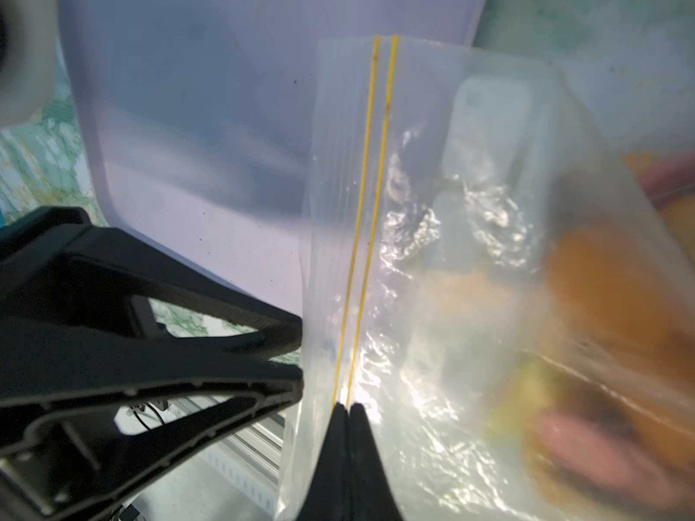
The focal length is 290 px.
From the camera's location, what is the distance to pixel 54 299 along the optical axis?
0.092 m

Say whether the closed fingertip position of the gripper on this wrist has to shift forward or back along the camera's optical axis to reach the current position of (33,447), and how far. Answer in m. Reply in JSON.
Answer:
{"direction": "back", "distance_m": 0.023}

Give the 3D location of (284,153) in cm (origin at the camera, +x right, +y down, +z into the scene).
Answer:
(-3.5, -5.6, 15.9)

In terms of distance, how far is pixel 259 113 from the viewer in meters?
0.158

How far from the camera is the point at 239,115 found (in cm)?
16.4

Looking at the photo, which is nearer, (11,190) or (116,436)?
(116,436)

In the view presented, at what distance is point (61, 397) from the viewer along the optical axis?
65mm

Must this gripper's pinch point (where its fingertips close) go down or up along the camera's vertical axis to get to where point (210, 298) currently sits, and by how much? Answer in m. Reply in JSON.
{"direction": "up", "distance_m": 0.036}

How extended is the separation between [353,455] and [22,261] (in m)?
0.111

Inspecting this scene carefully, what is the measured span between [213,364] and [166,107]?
0.177m

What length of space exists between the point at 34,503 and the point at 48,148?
1.142 ft

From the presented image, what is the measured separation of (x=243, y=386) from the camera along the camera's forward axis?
0.307 feet

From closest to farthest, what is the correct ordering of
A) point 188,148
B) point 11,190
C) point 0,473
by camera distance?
point 0,473 → point 188,148 → point 11,190

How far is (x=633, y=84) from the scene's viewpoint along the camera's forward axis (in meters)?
0.097

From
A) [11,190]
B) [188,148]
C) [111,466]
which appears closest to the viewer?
[111,466]

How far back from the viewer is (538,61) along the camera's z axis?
0.347ft

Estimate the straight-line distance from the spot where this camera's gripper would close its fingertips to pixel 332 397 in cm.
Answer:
11.0

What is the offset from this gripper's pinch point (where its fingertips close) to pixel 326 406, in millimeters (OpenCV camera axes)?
(-11, 40, 96)

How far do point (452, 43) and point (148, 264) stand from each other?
13.7cm

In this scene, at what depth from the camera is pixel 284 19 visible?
13.5cm

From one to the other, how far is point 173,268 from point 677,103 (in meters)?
0.177

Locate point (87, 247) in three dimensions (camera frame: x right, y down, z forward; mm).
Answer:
(-88, -4, 96)

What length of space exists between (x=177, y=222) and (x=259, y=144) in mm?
104

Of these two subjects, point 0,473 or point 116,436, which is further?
point 116,436

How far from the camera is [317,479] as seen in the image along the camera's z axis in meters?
0.065

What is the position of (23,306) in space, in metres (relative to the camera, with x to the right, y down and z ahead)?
(-0.094, 0.012, 0.081)
